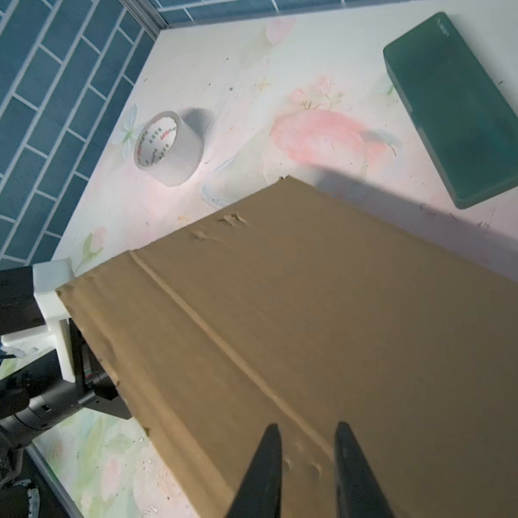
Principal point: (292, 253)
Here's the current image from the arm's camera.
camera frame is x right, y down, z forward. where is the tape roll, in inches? (-7.4, -6.0, 16.0)
